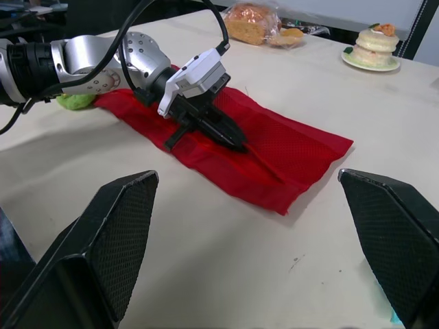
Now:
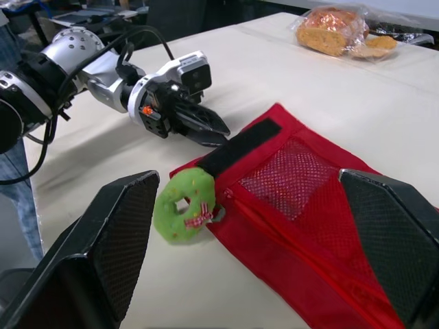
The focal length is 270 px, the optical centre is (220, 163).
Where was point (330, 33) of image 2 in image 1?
[251, 25]
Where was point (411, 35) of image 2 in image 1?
[313, 27]
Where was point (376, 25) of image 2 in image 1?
[286, 19]
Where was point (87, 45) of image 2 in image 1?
moved
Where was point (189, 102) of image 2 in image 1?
moved
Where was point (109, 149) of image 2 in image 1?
[60, 133]
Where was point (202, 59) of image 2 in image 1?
moved
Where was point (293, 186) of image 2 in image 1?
moved
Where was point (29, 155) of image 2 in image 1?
out of view
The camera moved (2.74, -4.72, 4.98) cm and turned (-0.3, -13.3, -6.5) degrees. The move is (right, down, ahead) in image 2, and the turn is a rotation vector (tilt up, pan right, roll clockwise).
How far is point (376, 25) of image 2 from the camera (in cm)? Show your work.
Match in image 1: (286, 19)
Lens distortion: small
With the camera's turn undone = (286, 19) rotated by (0.3, 13.3, 6.5) degrees = (376, 16)
Parallax in y = 16 - 25 = -9 px, too small to triangulate
Depth by eye ≈ 58.5 cm
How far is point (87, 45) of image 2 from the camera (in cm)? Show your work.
Match in image 1: it moved, so can't triangulate
Depth by eye ≈ 32.5 cm
